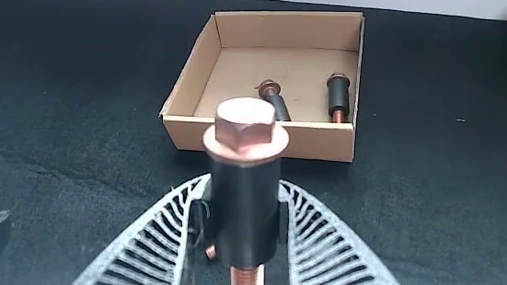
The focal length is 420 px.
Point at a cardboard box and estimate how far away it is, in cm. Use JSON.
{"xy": [243, 49], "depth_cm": 46.9}
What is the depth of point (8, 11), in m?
0.618
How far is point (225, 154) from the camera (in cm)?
11.1
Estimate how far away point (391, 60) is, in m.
0.431
